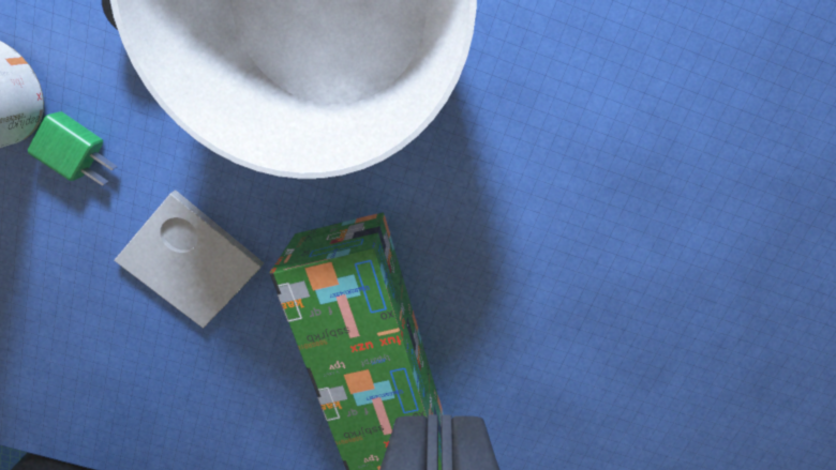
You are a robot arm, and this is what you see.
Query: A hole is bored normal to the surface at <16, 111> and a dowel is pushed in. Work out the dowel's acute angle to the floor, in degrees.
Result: 0
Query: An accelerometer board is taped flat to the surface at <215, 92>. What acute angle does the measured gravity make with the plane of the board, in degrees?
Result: 12
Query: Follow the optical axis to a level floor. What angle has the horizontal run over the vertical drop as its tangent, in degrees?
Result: 20
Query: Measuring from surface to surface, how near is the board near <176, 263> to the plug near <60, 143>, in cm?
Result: 3.3
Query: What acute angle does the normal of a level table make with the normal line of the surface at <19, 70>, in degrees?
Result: 90
